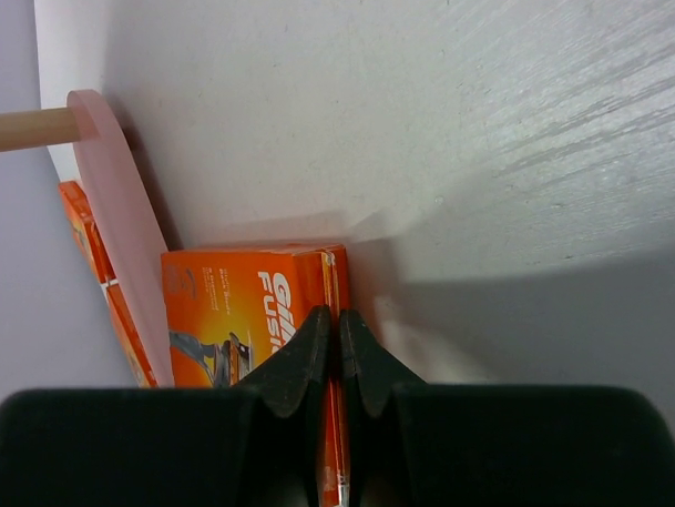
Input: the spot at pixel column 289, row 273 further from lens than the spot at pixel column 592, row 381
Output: Yes.
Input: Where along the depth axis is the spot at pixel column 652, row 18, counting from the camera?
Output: Approximately 73 mm.
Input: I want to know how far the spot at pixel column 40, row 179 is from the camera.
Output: Approximately 867 mm.
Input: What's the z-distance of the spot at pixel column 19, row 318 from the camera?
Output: Approximately 806 mm.
